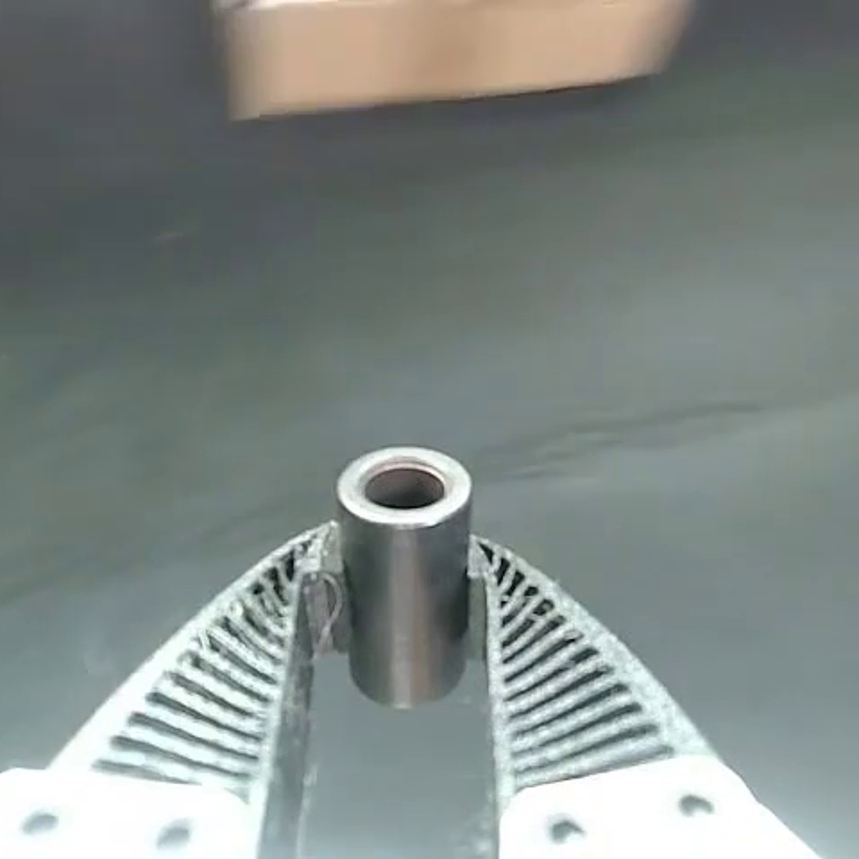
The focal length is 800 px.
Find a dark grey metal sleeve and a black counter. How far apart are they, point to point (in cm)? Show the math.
Dark grey metal sleeve: at (405, 573), depth ≈ 11.8 cm
Black counter: at (754, 269), depth ≈ 35.0 cm
Difference across the image ≈ 16.5 cm
Depth difference = 35.0 - 11.8 = 23.2 cm
Total distance = √(difference across the image² + depth difference²) = √(16.5² + 23.2²) = 28.5 cm
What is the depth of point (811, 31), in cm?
44.5
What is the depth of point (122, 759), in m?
0.082
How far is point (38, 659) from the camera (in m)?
0.236
